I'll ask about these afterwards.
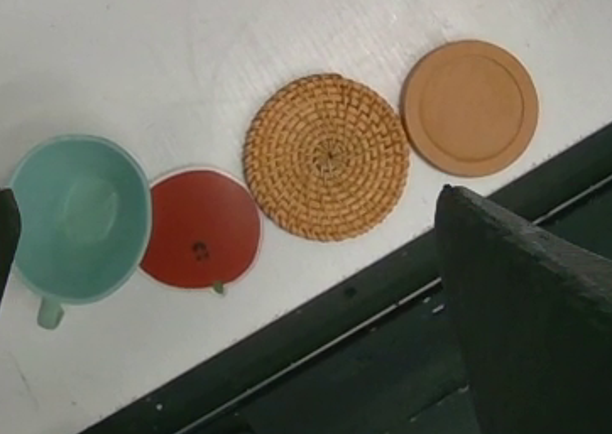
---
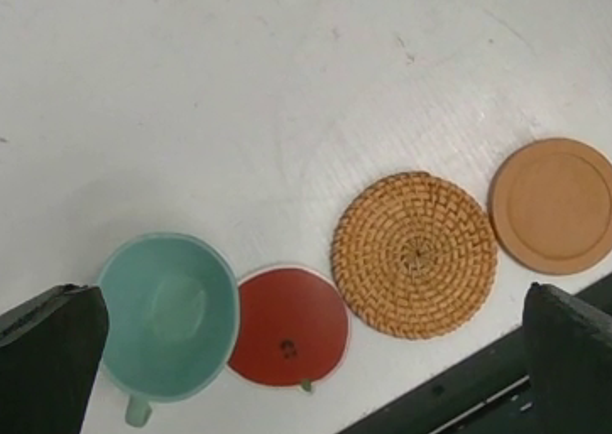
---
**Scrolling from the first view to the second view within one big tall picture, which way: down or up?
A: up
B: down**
A

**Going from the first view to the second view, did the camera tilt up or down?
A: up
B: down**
A

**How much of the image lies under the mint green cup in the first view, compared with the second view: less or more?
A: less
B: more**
B

